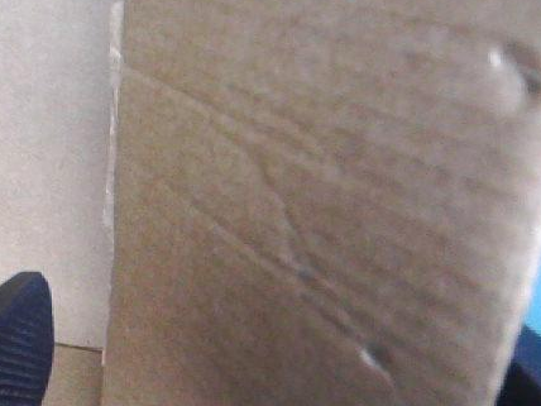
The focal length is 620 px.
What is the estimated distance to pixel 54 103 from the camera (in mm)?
184

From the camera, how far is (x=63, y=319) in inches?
8.03

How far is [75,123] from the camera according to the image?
0.185 metres

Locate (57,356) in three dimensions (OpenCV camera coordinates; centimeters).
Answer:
(-6.9, 4.9, 20.3)

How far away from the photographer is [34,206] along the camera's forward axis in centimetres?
19.3

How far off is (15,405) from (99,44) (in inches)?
4.28

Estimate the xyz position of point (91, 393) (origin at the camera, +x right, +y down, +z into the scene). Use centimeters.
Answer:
(-5.5, 5.8, 19.5)

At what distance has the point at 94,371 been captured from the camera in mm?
202

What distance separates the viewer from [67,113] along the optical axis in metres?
0.184

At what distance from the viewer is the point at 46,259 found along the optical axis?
19.8 centimetres

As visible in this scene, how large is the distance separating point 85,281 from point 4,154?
4.7 cm

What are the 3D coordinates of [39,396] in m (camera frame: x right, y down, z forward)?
(-0.042, 0.035, 0.116)

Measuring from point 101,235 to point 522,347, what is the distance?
0.437 feet

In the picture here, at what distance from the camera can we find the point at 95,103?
184mm

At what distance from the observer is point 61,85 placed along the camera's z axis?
182mm
